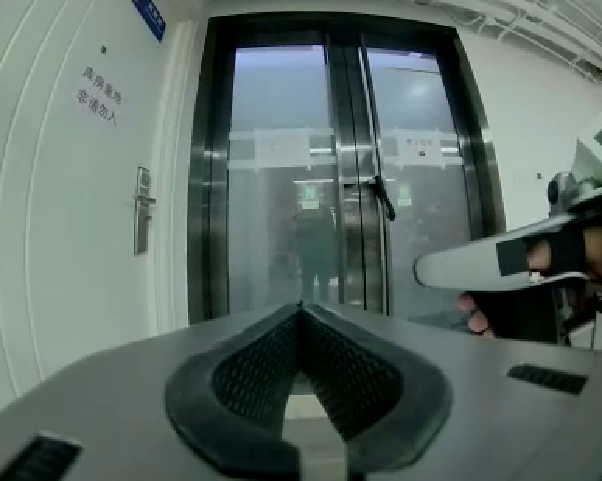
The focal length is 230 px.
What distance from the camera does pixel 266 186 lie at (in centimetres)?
124.5

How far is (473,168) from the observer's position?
4.254ft

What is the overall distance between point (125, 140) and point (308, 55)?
1232mm

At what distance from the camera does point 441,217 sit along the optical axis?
51.26 inches

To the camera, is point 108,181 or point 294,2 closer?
point 108,181

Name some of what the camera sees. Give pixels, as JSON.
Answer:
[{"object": "glass doors", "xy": [333, 184]}]

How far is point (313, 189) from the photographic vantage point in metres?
1.252

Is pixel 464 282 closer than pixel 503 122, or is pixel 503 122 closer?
pixel 464 282

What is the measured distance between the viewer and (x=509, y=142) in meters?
1.189

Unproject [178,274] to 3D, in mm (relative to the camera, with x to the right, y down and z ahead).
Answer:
(-557, 173, 1017)

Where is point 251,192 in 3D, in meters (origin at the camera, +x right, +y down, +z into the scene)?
(-0.273, -0.259, 1.244)

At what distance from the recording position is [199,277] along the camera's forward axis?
114.7 cm

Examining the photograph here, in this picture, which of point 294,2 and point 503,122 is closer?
point 294,2

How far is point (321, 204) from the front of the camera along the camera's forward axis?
125.8cm

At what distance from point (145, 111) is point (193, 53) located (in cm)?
56.0

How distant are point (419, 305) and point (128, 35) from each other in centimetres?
186.2

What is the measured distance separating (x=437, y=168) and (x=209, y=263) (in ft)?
4.761

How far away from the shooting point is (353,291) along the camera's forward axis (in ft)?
4.192
